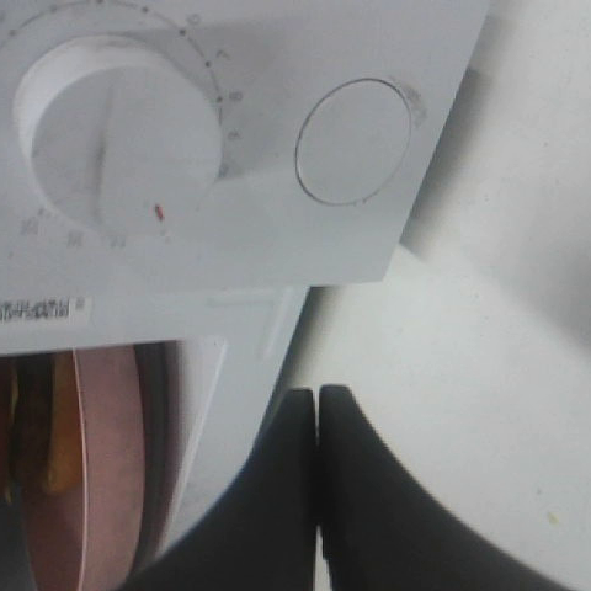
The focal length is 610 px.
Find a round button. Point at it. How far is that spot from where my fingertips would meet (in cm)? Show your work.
Where the fingertips would meet: pixel (304, 432), depth ≈ 12.0 cm
Round button: pixel (353, 143), depth ≈ 15.8 cm
Forward = object depth − fingertip depth = 15.8 − 12.0 = 3.8 cm
Right of the fingertips ≈ 1.3 cm
Down from the fingertips ≈ -6.4 cm
Distance = √(forward² + right² + down²) = √(3.8² + 1.3² + (-6.4)²) = 7.6 cm
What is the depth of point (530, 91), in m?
0.164
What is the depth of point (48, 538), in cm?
35.0
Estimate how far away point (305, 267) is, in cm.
17.5
